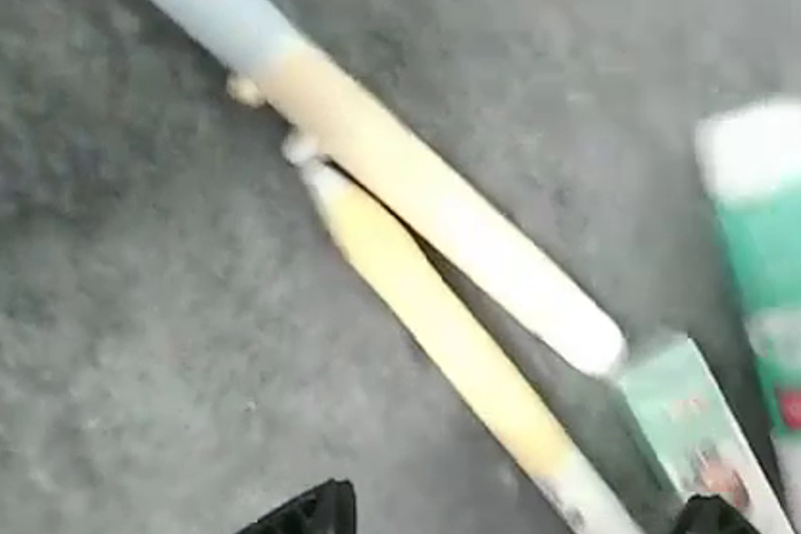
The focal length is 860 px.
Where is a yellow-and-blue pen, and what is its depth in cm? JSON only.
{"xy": [375, 139], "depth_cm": 14.9}
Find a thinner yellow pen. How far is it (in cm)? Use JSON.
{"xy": [450, 340], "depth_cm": 16.0}
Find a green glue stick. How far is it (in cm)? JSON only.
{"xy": [794, 321], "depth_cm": 16.1}
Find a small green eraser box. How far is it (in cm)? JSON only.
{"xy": [682, 423], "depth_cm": 16.3}
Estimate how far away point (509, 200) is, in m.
0.165
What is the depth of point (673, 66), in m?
0.166
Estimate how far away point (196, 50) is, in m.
0.151
